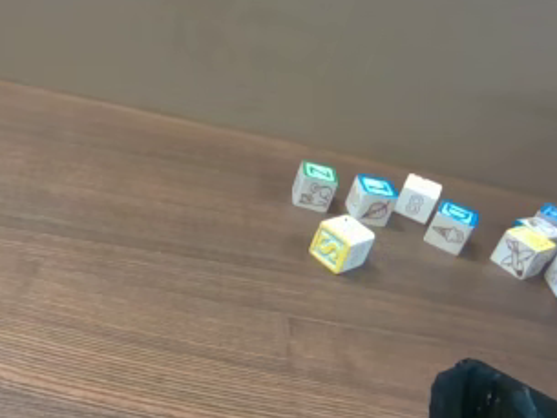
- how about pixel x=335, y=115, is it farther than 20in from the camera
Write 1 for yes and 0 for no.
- 1
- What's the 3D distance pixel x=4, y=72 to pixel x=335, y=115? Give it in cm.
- Close to 34.7cm.
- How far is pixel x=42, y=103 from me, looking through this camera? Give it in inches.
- Approximately 21.7in.
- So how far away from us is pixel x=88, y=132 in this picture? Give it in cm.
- About 52.7cm from the camera.
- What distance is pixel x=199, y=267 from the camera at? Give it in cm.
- It's about 40.8cm away.
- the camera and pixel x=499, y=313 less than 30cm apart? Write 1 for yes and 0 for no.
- 0
